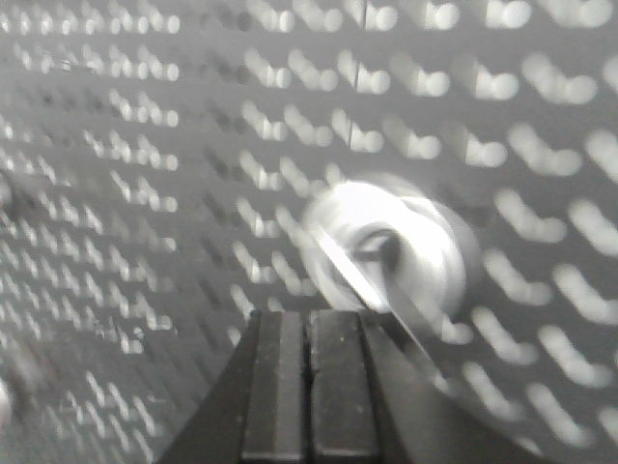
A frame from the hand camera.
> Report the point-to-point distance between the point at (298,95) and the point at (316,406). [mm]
105 mm
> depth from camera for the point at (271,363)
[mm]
88 mm
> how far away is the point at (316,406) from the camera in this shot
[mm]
77 mm
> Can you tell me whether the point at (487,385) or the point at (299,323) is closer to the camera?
The point at (299,323)
